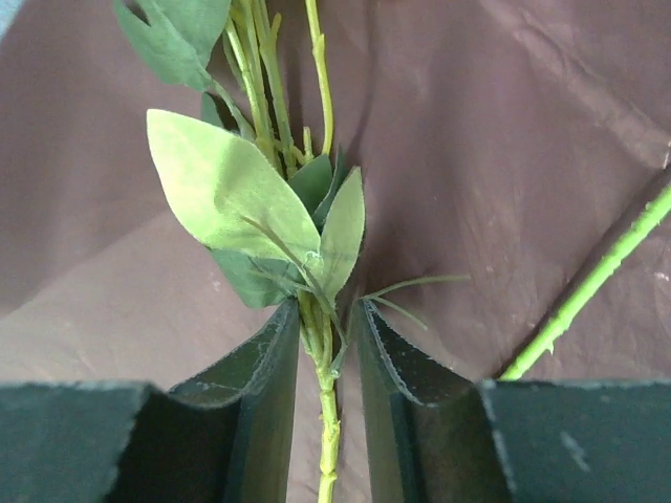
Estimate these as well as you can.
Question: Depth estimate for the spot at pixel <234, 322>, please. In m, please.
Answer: 0.16 metres

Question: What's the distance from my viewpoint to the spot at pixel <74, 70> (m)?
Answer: 0.14 metres

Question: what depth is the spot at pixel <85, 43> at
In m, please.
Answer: 0.14 metres

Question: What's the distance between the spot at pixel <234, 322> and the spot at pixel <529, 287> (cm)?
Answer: 11 centimetres

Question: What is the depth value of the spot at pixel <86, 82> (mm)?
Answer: 142 millimetres

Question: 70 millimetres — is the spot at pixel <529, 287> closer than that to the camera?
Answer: no

